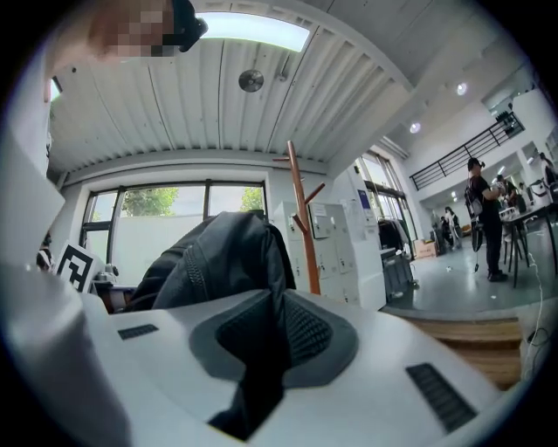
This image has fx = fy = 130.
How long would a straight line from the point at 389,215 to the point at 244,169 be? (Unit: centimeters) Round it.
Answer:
About 444cm
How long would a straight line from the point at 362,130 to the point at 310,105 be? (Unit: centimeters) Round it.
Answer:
About 86cm
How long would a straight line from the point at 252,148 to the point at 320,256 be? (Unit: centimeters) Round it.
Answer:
About 180cm
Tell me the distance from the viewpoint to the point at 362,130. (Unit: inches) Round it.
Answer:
About 58in
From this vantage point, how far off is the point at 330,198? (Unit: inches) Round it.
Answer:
About 90in
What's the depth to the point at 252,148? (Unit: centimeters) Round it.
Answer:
About 185cm
